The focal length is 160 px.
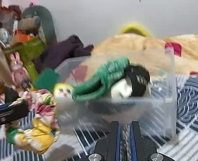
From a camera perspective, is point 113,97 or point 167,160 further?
point 113,97

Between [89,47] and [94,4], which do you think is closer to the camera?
[89,47]

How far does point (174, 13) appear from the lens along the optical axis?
1285 millimetres

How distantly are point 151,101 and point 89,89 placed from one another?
82 millimetres

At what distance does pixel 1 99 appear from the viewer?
85.0cm

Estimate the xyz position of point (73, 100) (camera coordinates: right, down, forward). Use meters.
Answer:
(-0.038, 0.028, 0.232)

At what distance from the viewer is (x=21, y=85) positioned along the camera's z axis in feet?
3.61

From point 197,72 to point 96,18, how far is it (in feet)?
4.22

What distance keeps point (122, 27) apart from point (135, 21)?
0.486 ft

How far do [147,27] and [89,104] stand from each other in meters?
1.43

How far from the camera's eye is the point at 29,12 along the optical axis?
1678mm

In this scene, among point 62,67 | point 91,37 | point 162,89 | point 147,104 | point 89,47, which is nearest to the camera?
point 147,104

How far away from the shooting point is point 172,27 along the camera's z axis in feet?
4.46

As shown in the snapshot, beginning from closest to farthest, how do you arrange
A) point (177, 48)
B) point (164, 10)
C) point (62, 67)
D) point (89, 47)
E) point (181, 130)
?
1. point (181, 130)
2. point (62, 67)
3. point (177, 48)
4. point (89, 47)
5. point (164, 10)

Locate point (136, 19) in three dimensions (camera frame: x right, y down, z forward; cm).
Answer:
(34.6, -59.8, 145.3)

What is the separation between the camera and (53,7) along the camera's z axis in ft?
5.49

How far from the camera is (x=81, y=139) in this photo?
25.8cm

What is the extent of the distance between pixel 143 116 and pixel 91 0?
156.8cm

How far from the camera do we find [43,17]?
1.65 m

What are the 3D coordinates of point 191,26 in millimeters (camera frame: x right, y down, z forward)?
(853, -530, 1280)

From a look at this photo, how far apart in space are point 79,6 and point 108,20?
1.129 ft

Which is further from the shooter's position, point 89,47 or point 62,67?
point 89,47

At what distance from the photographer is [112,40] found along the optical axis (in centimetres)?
87.6
